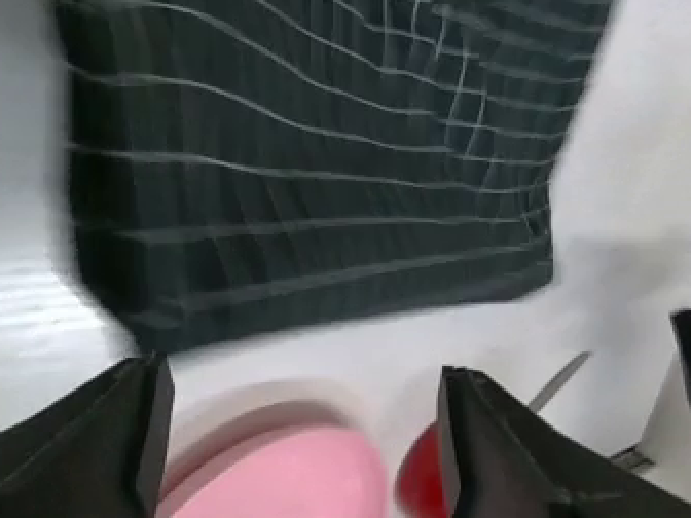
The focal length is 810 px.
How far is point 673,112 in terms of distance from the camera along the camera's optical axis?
63.1 centimetres

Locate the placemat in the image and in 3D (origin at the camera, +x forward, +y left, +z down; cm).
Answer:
(332,60), at (34.8, 0.6, -8.4)

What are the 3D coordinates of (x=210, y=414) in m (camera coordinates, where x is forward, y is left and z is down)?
(0.393, 0.066, 0.076)

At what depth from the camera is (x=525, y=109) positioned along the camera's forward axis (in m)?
0.469

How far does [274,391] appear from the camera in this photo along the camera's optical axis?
421 mm

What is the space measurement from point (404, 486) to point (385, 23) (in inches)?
12.56

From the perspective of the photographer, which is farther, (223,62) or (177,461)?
(177,461)

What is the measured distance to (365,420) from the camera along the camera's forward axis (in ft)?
1.612

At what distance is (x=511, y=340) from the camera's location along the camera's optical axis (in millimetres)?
583

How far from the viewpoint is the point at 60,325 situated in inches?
12.35

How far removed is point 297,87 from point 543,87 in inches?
7.66

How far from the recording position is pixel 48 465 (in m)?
0.095

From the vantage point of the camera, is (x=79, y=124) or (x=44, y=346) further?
(x=44, y=346)

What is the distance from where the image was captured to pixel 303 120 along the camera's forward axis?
1.139 feet

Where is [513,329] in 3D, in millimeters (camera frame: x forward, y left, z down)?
(580, -120, 51)

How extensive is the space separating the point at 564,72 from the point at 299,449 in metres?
0.269

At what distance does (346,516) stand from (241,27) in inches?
12.49

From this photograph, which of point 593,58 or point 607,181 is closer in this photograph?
point 593,58
